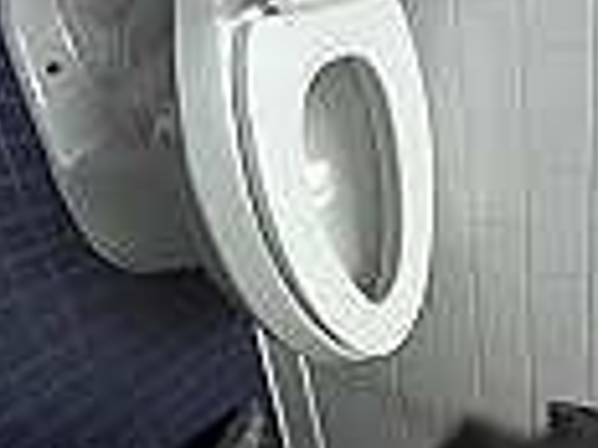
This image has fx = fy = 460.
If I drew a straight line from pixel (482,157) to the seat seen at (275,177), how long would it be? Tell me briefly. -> The actual distance between pixel (482,157) and the seat seen at (275,177) is close to 372 mm.
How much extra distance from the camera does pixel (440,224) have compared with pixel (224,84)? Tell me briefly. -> Pixel (440,224) is more remote from the camera than pixel (224,84) by 327 mm.
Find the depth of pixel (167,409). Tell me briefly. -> From the lens, pixel (167,409) is about 875 mm away.
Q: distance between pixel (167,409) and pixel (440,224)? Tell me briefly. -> Measured point to point, pixel (167,409) and pixel (440,224) are 610 mm apart.
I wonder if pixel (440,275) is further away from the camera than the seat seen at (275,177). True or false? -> true
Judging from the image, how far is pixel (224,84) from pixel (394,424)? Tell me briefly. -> The straight-line distance between pixel (224,84) and pixel (394,424) is 789 mm.
